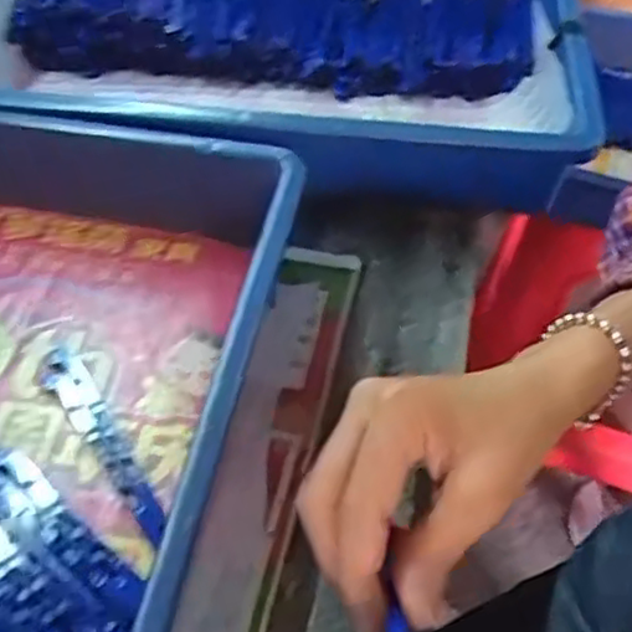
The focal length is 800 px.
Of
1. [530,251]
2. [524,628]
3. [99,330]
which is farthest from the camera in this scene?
[530,251]

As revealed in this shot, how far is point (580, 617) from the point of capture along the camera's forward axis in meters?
0.478

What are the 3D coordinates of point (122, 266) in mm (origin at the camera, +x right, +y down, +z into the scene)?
(-116, -30, 489)

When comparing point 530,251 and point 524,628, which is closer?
point 524,628

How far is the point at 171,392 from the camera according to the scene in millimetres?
442

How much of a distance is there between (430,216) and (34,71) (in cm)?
31.3

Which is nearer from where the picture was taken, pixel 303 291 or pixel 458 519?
pixel 458 519

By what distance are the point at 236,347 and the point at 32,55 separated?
33.5 cm

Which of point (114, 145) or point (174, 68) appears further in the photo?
point (174, 68)

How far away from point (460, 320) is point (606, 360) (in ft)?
0.488

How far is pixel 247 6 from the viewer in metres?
0.646

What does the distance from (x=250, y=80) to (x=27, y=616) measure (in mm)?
399

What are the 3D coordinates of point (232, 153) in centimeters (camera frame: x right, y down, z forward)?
(-4.8, -9.4, 46.1)

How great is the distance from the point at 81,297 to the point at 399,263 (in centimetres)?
19.5

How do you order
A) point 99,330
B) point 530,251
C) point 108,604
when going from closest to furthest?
point 108,604 < point 99,330 < point 530,251

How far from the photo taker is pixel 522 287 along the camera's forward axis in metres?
0.833

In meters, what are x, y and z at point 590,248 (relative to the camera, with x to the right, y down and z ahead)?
(0.275, -0.067, 0.793)

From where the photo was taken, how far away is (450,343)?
47.3cm

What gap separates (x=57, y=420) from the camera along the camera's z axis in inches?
16.88

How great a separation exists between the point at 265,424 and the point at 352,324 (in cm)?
8.5

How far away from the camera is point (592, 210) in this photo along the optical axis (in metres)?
0.706

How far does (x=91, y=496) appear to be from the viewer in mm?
406

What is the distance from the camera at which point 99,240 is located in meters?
0.504
